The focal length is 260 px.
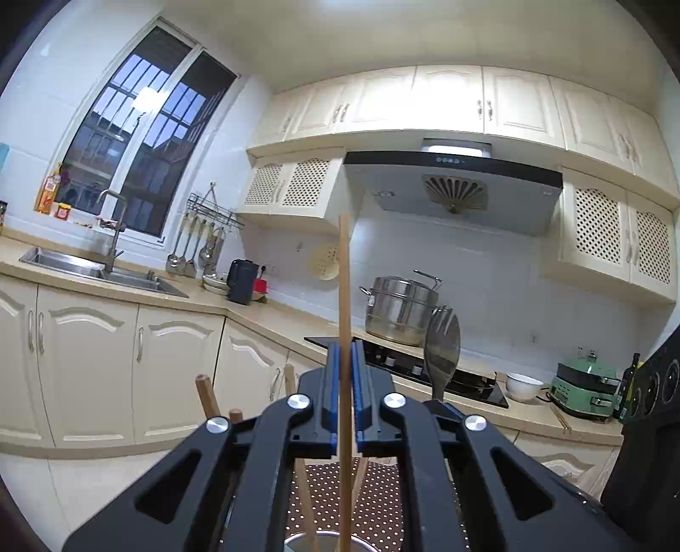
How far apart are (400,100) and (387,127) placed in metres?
0.191

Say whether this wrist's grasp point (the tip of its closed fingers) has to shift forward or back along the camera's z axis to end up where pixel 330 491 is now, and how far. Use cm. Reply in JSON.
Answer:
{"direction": "forward", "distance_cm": 16.2}

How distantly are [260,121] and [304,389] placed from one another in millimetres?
1974

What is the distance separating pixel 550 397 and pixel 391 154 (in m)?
1.178

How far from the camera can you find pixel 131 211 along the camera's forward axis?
42.34 inches

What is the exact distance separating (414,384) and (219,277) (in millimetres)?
1262

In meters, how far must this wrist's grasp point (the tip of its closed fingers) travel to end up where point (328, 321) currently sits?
1.357

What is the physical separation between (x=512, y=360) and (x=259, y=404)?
1.136 metres

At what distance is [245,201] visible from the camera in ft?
5.222

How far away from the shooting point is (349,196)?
1406 mm

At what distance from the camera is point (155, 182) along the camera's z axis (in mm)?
1161

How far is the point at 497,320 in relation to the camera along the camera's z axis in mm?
1070

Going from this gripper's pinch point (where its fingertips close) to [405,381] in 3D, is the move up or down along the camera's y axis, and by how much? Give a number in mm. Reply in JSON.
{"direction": "down", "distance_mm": 260}

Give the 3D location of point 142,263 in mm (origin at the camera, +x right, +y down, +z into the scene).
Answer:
(-1114, -115, 1147)

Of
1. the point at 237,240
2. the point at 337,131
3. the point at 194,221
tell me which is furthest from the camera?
the point at 237,240

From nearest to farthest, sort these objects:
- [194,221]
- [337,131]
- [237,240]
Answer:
[337,131]
[194,221]
[237,240]

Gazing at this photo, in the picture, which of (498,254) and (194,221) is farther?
(194,221)

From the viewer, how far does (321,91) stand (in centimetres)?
131.5

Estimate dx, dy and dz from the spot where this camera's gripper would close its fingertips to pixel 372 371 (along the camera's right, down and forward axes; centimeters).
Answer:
(1.2, 0.0, -3.3)

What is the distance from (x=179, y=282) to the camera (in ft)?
4.195

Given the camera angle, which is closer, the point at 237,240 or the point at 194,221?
the point at 194,221

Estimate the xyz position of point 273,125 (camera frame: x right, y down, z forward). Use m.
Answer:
(-0.449, -1.047, 1.452)

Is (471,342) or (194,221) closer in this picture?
(471,342)

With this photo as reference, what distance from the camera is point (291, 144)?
1378mm

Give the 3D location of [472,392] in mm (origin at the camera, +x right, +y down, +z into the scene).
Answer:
(427, 356, 726)

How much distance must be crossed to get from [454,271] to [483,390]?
620 millimetres

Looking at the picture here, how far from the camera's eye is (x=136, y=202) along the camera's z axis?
1.088m
